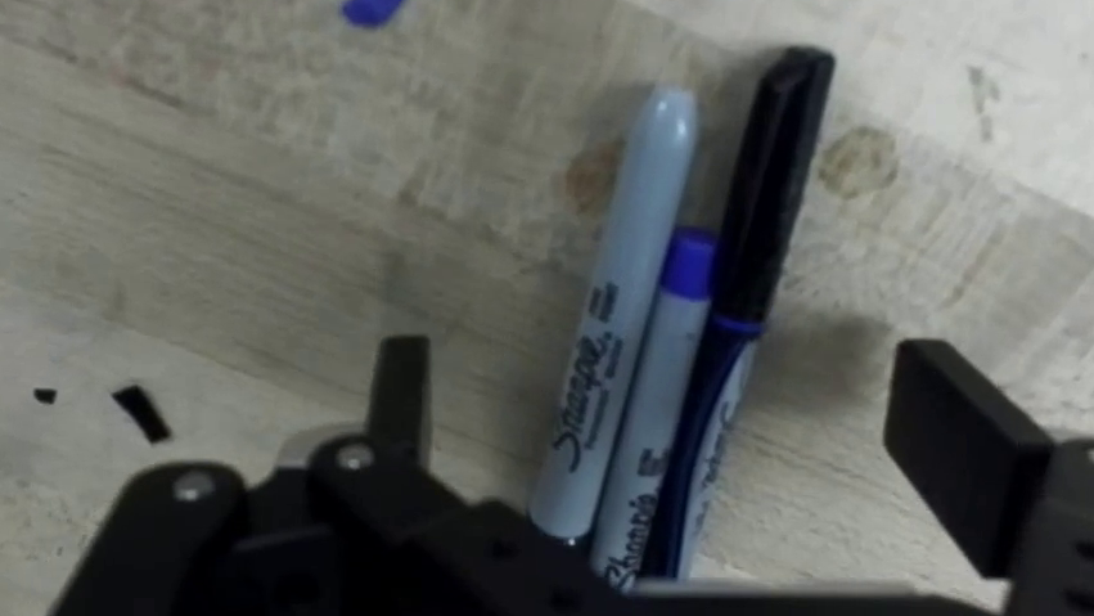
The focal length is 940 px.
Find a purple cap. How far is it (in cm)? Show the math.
Location: (685, 277)
Opposite edges: (684, 298), (692, 227)
Size in pixels = sqrt((692 - 684)^2 + (298 - 227)^2) = 71 px
Physical size: about 1.2 cm
Depth = focal length * physical size / size in pixels = 940 * 1.2 / 71 = 15.9 cm
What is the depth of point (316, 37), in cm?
15.4
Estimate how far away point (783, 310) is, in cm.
16.8
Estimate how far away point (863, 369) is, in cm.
17.1
